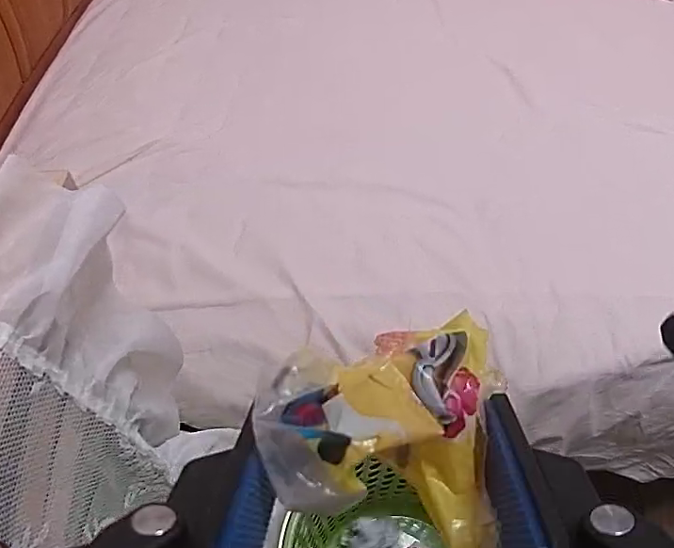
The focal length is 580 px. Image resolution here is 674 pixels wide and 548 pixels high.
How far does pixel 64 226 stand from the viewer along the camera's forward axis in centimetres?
26.2

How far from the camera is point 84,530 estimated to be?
0.877 ft

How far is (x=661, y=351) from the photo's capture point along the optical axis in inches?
22.14

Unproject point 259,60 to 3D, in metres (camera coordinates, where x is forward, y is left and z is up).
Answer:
(0.845, 0.122, 0.326)

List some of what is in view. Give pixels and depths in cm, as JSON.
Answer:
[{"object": "yellow snack wrapper", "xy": [438, 407], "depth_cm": 10.8}]

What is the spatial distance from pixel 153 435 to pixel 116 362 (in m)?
0.06

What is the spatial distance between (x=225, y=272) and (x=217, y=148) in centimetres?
19.7

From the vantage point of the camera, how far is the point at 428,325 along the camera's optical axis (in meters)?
0.59

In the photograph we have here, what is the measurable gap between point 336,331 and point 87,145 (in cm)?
45.2

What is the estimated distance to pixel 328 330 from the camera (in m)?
0.59

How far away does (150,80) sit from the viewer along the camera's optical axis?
82.3 cm

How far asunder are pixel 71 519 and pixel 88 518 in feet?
0.05

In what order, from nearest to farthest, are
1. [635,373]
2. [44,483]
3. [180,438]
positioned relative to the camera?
[44,483] < [180,438] < [635,373]

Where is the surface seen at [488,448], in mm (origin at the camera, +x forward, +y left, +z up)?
(106, -29, -34)

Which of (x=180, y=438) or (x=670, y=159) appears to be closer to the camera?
(x=180, y=438)

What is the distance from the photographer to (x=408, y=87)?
807 mm

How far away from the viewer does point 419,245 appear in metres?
0.65

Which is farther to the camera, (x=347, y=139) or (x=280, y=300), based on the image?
(x=347, y=139)
